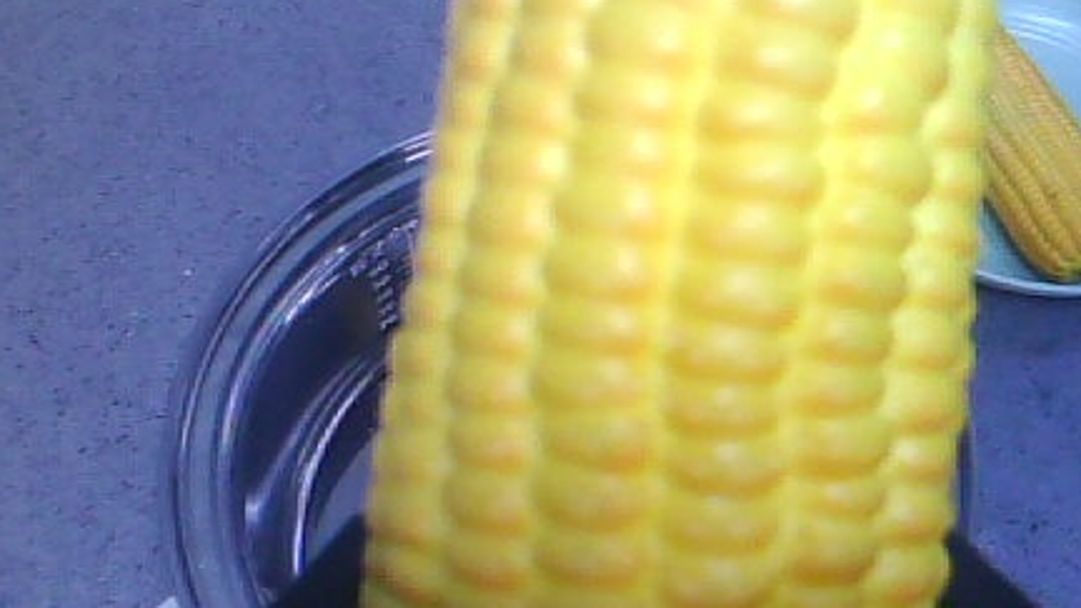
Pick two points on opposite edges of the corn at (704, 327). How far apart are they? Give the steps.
Actual span ≈ 4.4 cm
Edges: (408, 294), (972, 358)
Apparent span = √((972 − 408)² + (358 − 294)²) = 568 px
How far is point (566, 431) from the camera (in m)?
0.09
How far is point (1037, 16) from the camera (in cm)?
63.8
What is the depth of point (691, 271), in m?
0.09
